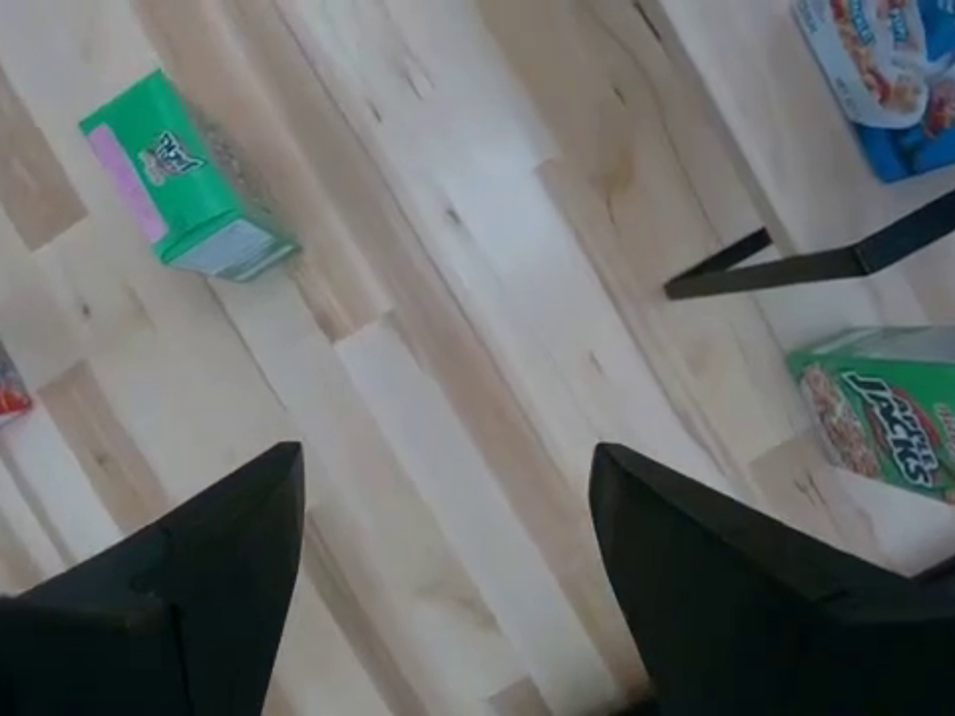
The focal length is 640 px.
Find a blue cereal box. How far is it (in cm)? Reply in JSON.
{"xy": [916, 56], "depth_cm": 19.0}
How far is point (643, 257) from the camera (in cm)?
37.7
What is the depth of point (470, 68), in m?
0.377
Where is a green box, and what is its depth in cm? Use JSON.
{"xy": [912, 388], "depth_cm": 28.5}
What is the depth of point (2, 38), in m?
0.392
